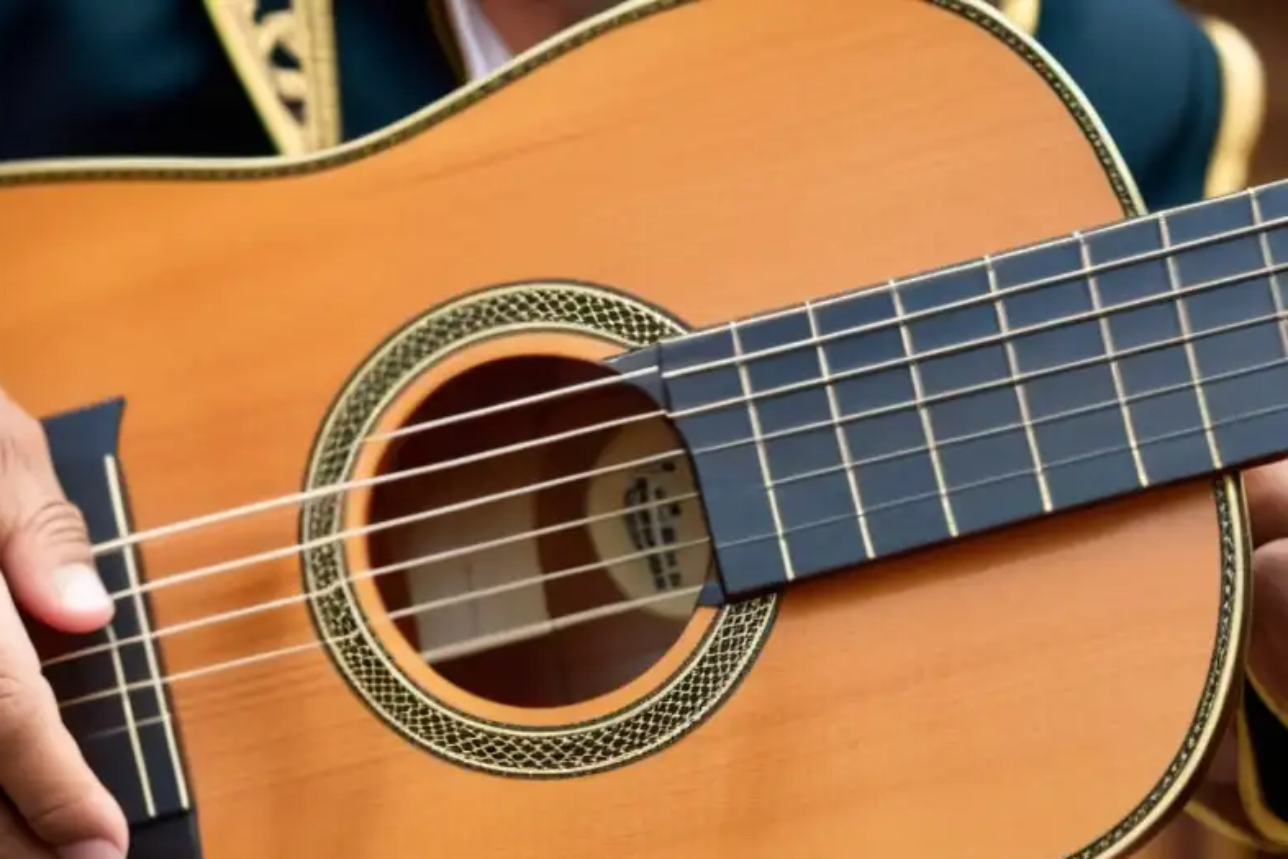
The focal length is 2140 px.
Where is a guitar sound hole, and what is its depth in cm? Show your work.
Location: (536, 533)
Endpoints: (503, 358), (574, 700)
Span in pixels = √((574 − 503)² + (700 − 358)²) = 349 px
Actual span ≈ 8.4 cm
Distance from the camera = focal length × actual span / span in pixels = 2140 × 8.4 / 349 = 51.5 cm
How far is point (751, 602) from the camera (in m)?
0.46
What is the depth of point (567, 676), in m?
0.53
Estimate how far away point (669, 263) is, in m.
0.47
